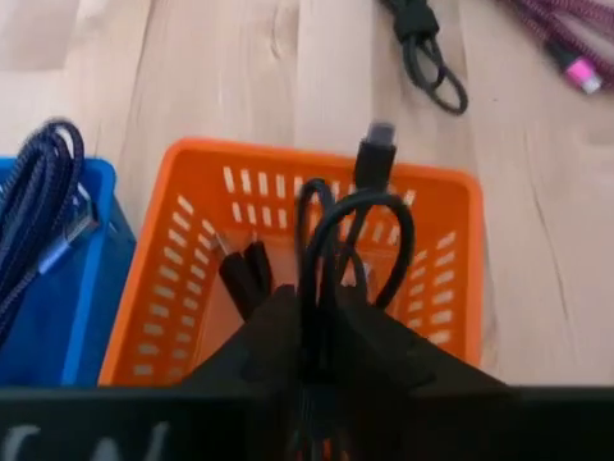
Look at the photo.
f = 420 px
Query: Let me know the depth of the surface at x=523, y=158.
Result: 0.213 meters
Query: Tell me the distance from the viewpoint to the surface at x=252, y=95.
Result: 0.227 meters
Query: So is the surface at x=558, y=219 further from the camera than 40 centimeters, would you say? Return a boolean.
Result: False
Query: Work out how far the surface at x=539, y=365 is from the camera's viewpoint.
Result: 0.180 meters
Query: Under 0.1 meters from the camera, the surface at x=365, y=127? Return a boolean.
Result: False
